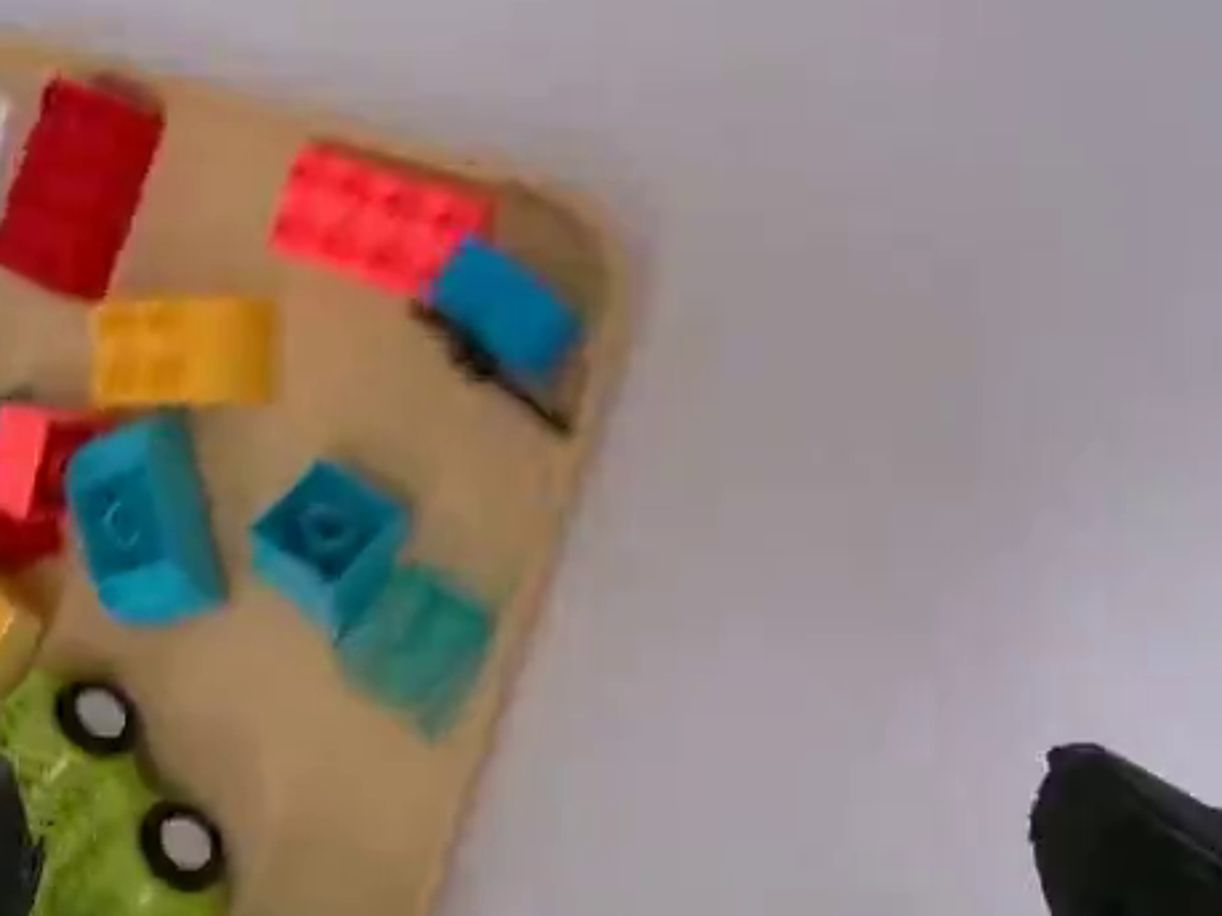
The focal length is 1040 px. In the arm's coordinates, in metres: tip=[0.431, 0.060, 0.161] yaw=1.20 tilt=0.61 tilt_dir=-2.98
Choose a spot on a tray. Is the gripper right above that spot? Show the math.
Tray: at (339, 808)
Going straight down, the gripper lands at: (777, 602)
Offset right in the picture ≈ -0.130 m
Offset up in the picture ≈ -0.066 m
Picture right, in the arm's axes = (cos(yaw), sin(yaw)) = (cos(1.20), sin(1.20)) = (0.362, 0.932)
Picture up, in the arm's axes = (-sin(yaw), cos(yaw)) = (-0.932, 0.362)
Move = offset right × picture right + offset up × picture up = -0.130 × (0.362, 0.932) + (-0.066) × (-0.932, 0.362) = (0.014, -0.145) m
New position = tip + move = (0.431, 0.060) + (0.014, -0.145) = (0.445, -0.085) m
Length of the move = √(0.014² + (-0.145)²) = 0.146 m
Lined up (within 0.02 m)? 0.146 ≥ 0.02, so no
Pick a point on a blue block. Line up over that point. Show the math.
Blue block: at (131, 480)
Going straight down, the gripper lands at: (777, 602)
Offset right in the picture ≈ -0.186 m
Offset up in the picture ≈ 0.033 m
Picture right, in the arm's axes = (cos(yaw), sin(yaw)) = (cos(1.20), sin(1.20)) = (0.362, 0.932)
Picture up, in the arm's axes = (-sin(yaw), cos(yaw)) = (-0.932, 0.362)
Move = offset right × picture right + offset up × picture up = -0.186 × (0.362, 0.932) + 0.033 × (-0.932, 0.362) = (-0.098, -0.161) m
New position = tip + move = (0.431, 0.060) + (-0.098, -0.161) = (0.333, -0.101) m
Length of the move = √((-0.098)² + (-0.161)²) = 0.188 m
Lined up to begin with (within 0.02 m)? 0.188 ≥ 0.02, so no
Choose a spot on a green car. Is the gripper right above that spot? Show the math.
Green car: at (131, 880)
Going straight down, the gripper lands at: (777, 602)
Offset right in the picture ≈ -0.185 m
Offset up in the picture ≈ -0.085 m
Picture right, in the arm's axes = (cos(yaw), sin(yaw)) = (cos(1.20), sin(1.20)) = (0.362, 0.932)
Picture up, in the arm's axes = (-sin(yaw), cos(yaw)) = (-0.932, 0.362)
Move = offset right × picture right + offset up × picture up = -0.185 × (0.362, 0.932) + (-0.085) × (-0.932, 0.362) = (0.012, -0.203) m
New position = tip + move = (0.431, 0.060) + (0.012, -0.203) = (0.443, -0.143) m
Length of the move = √(0.012² + (-0.203)²) = 0.203 m
Lined up (within 0.02 m)? 0.203 ≥ 0.02, so no
